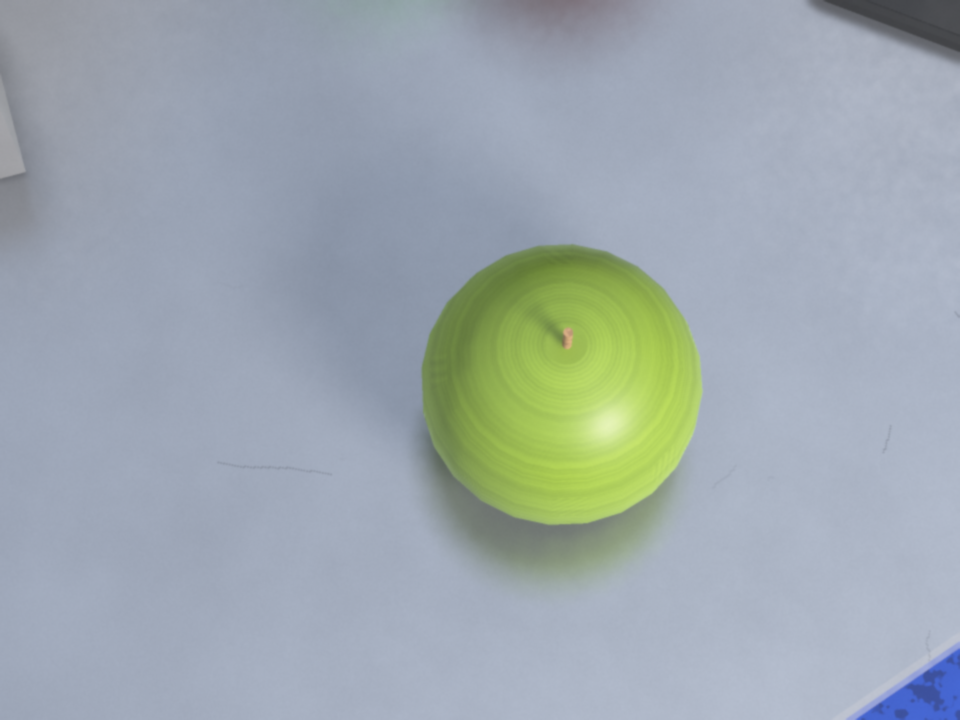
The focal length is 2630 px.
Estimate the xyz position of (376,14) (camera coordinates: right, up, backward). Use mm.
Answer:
(-31, 105, -798)

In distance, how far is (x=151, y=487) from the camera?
0.751 meters

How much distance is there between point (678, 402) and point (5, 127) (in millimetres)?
208

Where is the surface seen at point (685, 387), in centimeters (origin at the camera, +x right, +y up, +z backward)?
(5.5, -0.7, -70.5)

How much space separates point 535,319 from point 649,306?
32 millimetres

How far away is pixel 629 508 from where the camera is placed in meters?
0.751

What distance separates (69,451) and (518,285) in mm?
146

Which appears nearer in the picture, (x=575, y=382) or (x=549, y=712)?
(x=575, y=382)

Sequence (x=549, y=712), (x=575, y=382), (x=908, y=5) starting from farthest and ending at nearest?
(x=908, y=5)
(x=549, y=712)
(x=575, y=382)

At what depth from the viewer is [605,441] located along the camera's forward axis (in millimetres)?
692

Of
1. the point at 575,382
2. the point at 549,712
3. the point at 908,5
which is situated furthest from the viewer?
the point at 908,5

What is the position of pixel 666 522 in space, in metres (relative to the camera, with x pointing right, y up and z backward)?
(0.053, -0.046, -0.750)

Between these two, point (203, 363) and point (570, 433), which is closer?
point (570, 433)

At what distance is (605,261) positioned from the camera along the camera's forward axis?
0.711m

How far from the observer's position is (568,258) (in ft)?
2.325

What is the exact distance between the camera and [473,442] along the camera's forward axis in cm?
69.9

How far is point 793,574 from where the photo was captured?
2.447 feet

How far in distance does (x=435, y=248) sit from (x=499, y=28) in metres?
0.073

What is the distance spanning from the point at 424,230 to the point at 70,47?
122mm

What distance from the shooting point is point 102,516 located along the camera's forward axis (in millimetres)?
749

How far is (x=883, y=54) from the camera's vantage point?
0.796m

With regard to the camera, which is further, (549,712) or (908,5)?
(908,5)

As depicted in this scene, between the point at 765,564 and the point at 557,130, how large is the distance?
14.5 cm
